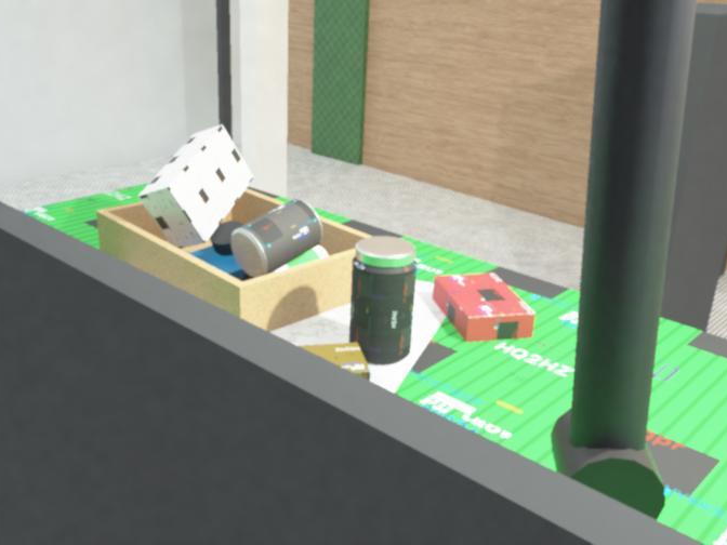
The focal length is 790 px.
Can you tell me which is farther away, the jar at pixel 383,298 or the spot at 243,265? -> the spot at 243,265
Measure the box at pixel 483,307 to the jar at pixel 383,298, straight line. Roughly is fine. -> 7 inches
Compute the depth of the box at pixel 483,307 in camera coordinates. Roughly is fine. -> 41 inches
What's the camera's distance to the spot at 308,256? Roughly is fine. -> 45 inches
Are the camera and the spot at 236,313 less than 30 inches apart? Answer yes or no. -> no
Tell me the distance from the camera to the spot at 674,125. Roughly is fine. -> 19 inches
